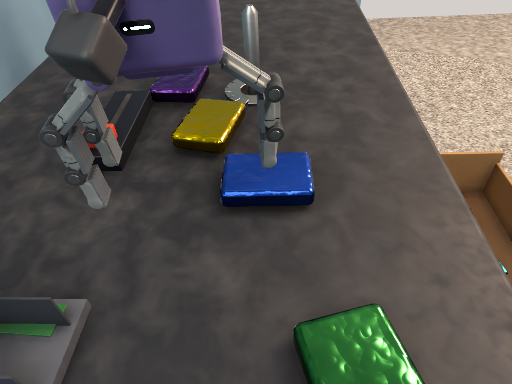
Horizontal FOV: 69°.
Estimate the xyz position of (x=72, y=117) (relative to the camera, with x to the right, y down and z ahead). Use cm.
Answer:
(-11.9, -4.8, 24.0)

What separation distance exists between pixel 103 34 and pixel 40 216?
0.35 meters

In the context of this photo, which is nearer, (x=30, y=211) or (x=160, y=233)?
(x=160, y=233)

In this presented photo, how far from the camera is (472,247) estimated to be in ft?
1.24

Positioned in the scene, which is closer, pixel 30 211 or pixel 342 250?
pixel 342 250

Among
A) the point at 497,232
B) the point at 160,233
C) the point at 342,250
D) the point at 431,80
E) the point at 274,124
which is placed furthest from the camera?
the point at 431,80

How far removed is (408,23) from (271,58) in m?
2.56

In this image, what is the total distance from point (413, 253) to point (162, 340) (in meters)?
0.26

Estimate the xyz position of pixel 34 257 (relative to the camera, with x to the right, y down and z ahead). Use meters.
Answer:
(-0.238, 0.070, 0.396)

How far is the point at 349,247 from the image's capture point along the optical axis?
38.6 centimetres

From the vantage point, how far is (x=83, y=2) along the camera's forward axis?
19.3cm

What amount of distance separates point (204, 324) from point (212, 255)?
77 mm

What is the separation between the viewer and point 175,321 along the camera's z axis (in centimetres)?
33.5

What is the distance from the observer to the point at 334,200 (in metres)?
0.44

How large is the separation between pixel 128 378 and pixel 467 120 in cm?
196.4

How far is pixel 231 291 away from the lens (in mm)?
355

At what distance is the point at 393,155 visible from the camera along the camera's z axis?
1.623 ft

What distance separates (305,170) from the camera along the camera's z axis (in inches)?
17.34

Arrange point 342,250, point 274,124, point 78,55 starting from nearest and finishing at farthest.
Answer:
point 78,55 < point 274,124 < point 342,250

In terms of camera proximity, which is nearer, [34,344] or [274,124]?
[274,124]

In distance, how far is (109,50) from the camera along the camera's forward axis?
171mm

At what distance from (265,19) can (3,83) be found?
853 mm

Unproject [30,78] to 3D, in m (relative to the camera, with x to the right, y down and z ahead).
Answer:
(-0.442, -0.222, 0.724)
